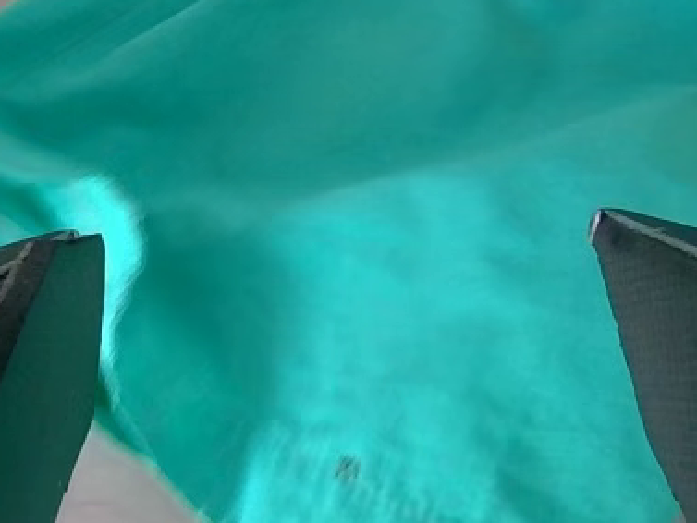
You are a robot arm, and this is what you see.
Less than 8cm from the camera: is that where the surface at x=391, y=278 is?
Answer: No
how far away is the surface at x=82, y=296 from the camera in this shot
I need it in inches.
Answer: 3.4in
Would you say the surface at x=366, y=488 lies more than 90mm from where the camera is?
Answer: Yes
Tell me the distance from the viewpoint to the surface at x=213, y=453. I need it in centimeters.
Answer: 14.8cm
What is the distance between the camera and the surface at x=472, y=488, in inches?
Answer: 5.2in
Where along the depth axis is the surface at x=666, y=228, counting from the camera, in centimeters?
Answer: 9.3cm
